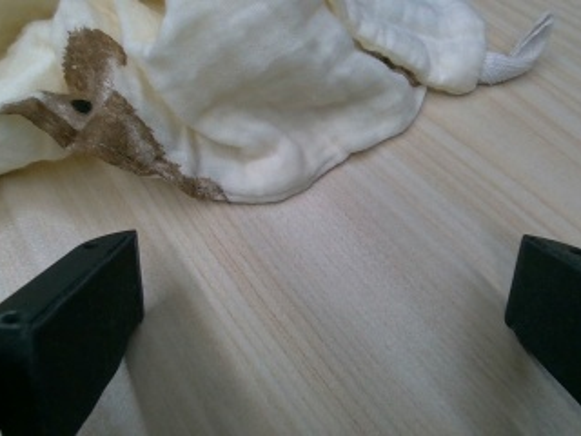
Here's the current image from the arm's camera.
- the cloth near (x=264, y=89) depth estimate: 0.106 metres.
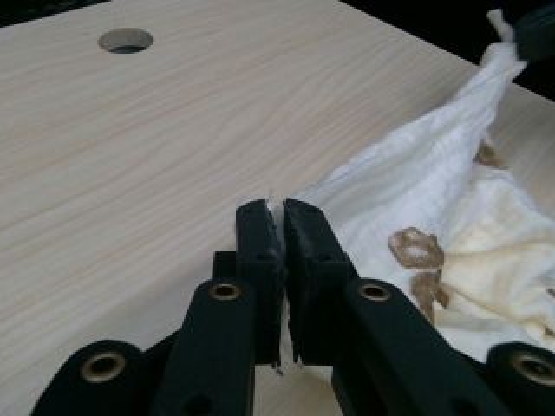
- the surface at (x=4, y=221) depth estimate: 0.199 metres.
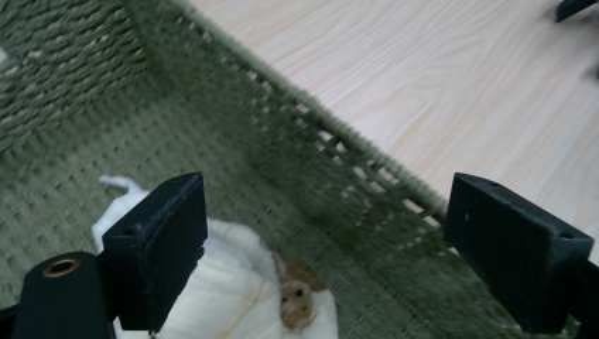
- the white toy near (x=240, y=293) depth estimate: 0.186 metres.
